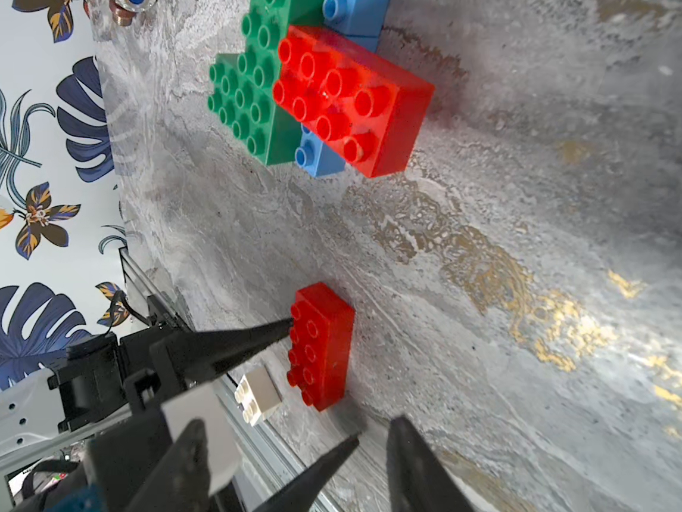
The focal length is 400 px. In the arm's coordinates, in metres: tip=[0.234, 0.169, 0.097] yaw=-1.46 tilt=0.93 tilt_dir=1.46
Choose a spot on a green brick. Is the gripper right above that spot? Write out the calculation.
Green brick: pixel (245, 109)
Going straight down, the gripper lands at: (506, 315)
Gap right in the picture: about -0.119 m
Gap up in the picture: about 0.067 m
Picture right, in the arm's axes = (cos(yaw), sin(yaw)) = (cos(-1.46), sin(-1.46)) = (0.111, -0.994)
Picture up, in the arm's axes = (-sin(yaw), cos(yaw)) = (0.994, 0.111)
Move = gap right * picture right + gap up * picture up = -0.119 * (0.111, -0.994) + 0.067 * (0.994, 0.111) = (0.053, 0.126) m
New position = tip + move = (0.234, 0.169) + (0.053, 0.126) = (0.287, 0.295) m
Length of the move = sqrt(0.053^2 + 0.126^2) = 0.137 m
Lined up (within 0.02 m)? 0.137 >= 0.02, so no
